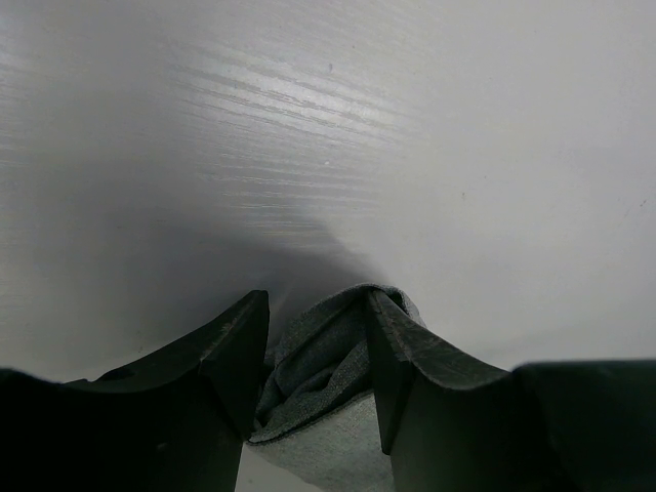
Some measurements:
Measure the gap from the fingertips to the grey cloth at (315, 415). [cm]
4.4
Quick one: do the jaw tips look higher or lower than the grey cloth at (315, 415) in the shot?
higher
